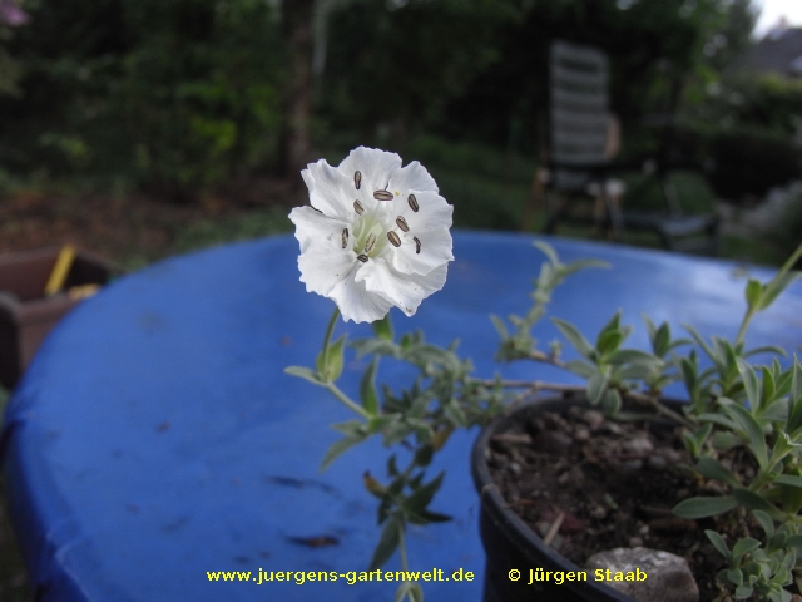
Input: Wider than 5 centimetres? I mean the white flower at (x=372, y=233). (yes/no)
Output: No
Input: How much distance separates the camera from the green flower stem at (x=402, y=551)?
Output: Approx. 19 centimetres
